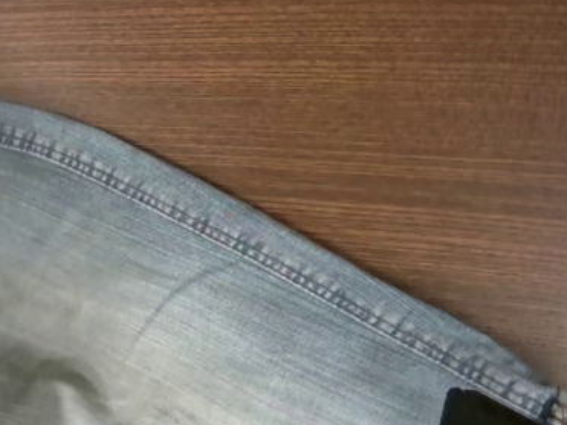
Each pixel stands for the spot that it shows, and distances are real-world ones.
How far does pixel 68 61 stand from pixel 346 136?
14.6cm

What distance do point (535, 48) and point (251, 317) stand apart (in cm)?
18.0

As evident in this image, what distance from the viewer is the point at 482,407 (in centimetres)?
8.6

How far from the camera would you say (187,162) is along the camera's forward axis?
244 mm

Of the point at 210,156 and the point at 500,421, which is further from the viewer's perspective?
the point at 210,156

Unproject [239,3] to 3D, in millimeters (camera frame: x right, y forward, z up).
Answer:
(-22, 246, 102)

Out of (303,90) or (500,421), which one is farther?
(303,90)

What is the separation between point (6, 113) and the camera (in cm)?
24.3

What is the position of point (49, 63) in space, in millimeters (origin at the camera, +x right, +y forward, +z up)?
(-121, 245, 78)

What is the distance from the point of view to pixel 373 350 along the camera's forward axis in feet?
0.78

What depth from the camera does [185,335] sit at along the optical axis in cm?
23.9

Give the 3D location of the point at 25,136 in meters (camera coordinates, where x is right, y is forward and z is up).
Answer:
(-0.134, 0.242, 0.040)

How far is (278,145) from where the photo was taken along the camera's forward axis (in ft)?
0.80

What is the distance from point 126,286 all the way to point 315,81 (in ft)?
0.45

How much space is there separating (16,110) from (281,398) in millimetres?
199

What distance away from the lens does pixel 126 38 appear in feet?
0.80

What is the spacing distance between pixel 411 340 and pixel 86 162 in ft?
0.59

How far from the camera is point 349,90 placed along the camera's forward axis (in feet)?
0.80

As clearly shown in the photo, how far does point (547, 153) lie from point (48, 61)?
0.25 metres

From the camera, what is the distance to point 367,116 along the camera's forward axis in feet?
0.80
